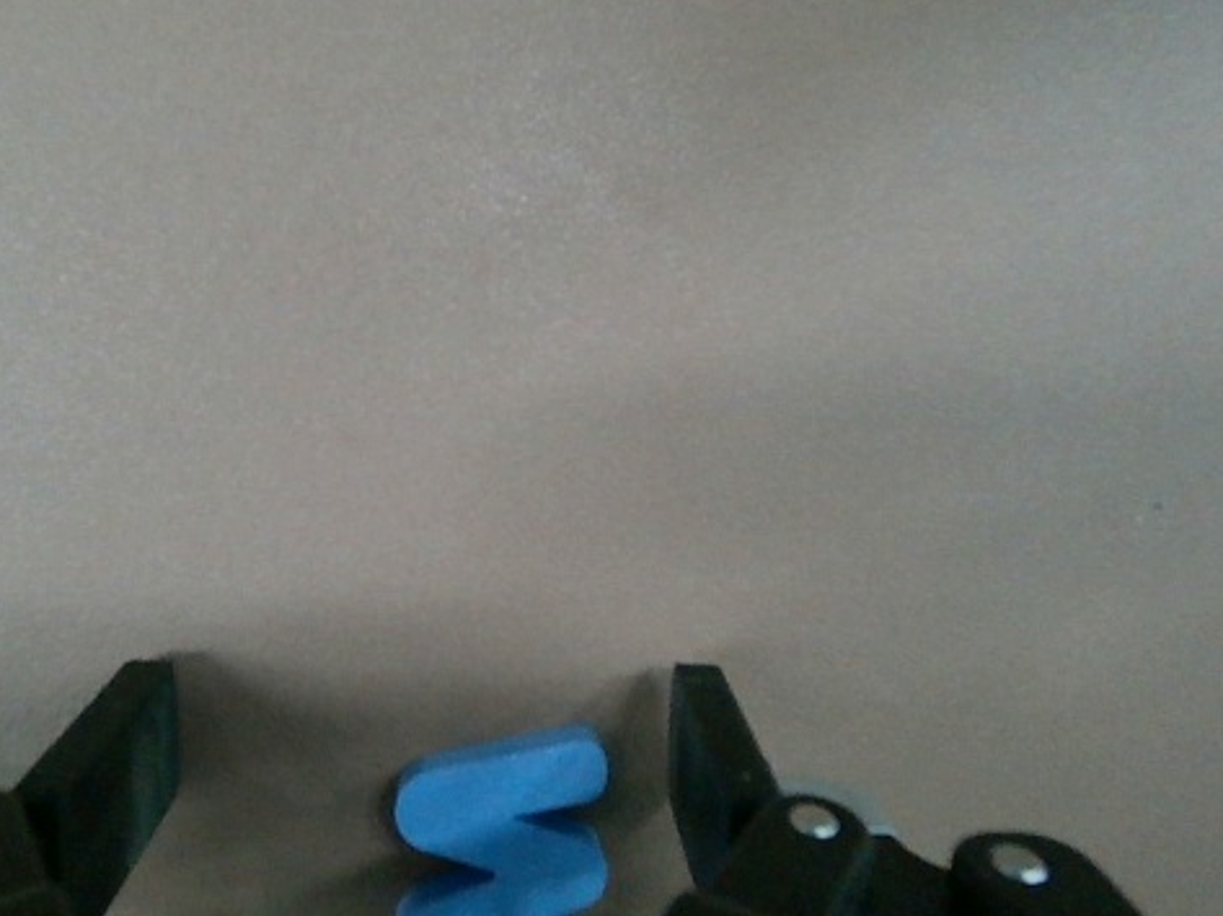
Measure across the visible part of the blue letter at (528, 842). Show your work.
Physical size ≈ 2.8 cm
Edges: (407, 842), (598, 842)
Size in pixels = 598 - 407 = 191 px
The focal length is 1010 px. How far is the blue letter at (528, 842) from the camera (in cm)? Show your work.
Depth = focal length * physical size / size in pixels = 1010 * 2.8 / 191 = 14.8 cm
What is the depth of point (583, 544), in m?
0.158
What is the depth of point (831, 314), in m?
0.164
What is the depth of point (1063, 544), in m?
0.165
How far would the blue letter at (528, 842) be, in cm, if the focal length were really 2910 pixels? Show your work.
Depth = focal length * physical size / size in pixels = 2910 * 2.8 / 191 = 42.7 cm
